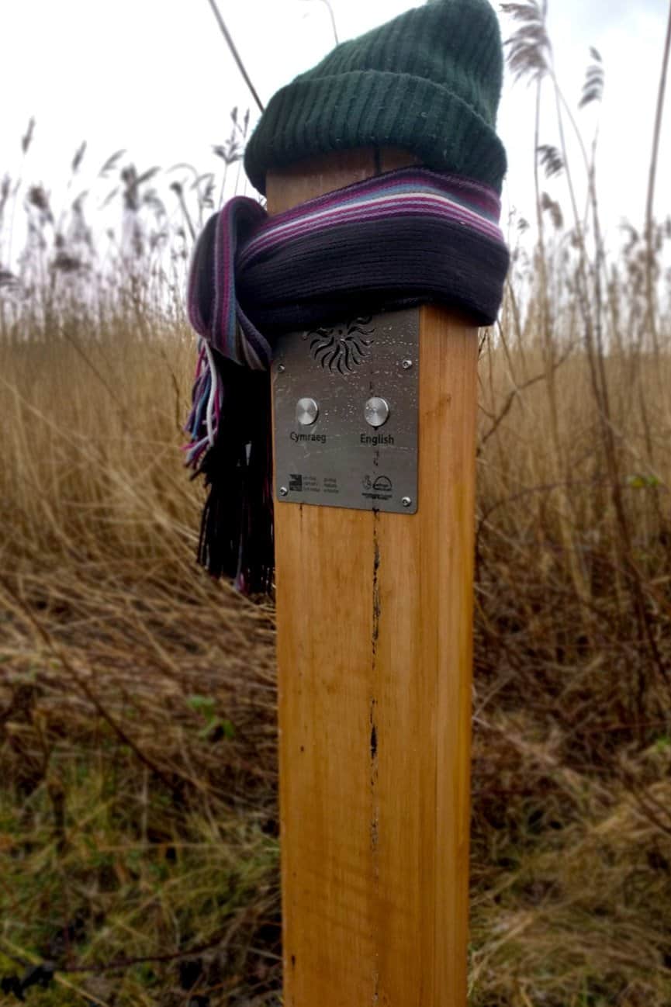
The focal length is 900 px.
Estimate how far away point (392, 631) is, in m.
0.854
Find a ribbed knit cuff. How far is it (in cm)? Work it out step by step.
Position in the image: (374, 125)
Edges: (261, 119), (495, 133)
Size in the image = √((495 − 261)² + (133 − 119)²) = 234 px
Real size ≈ 21.2 cm
Depth = focal length × real size / size in the image = 900 × 21.2 / 234 = 81.5 cm
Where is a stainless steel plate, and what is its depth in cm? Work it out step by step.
Position in the image: (349, 413)
Edges: (339, 506), (359, 318)
Size in the image = √((359 − 339)² + (506 − 318)²) = 189 px
Real size ≈ 17.8 cm
Depth = focal length × real size / size in the image = 900 × 17.8 / 189 = 84.8 cm
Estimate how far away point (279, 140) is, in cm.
85.3
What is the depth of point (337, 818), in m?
0.923
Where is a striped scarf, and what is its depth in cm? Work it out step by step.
Position in the image: (303, 294)
Edges: (201, 560), (427, 171)
Size in the image = √((427 − 201)² + (560 − 171)²) = 450 px
Real size ≈ 43.2 cm
Depth = focal length × real size / size in the image = 900 × 43.2 / 450 = 86.4 cm
